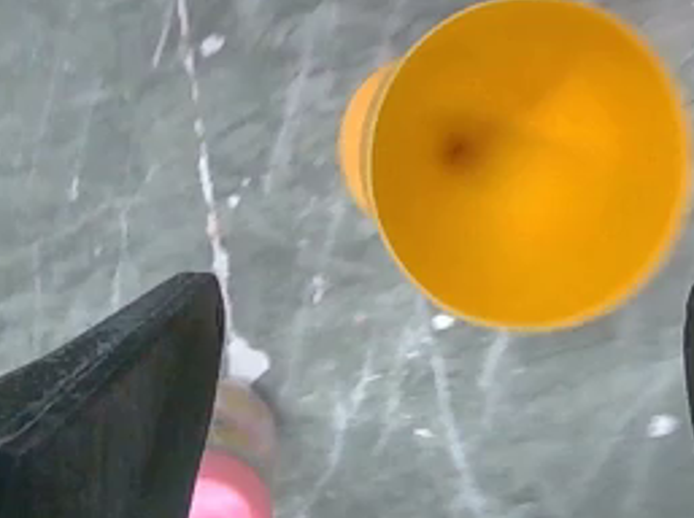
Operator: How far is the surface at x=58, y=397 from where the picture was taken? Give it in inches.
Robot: Looks like 4.2 in.
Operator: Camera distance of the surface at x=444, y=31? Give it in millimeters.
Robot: It's roughly 261 mm from the lens.
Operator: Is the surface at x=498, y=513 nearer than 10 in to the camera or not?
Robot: no
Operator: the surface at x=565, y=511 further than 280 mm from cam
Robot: yes
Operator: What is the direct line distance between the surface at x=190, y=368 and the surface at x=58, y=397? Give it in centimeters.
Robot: Around 3.5 cm, point to point.
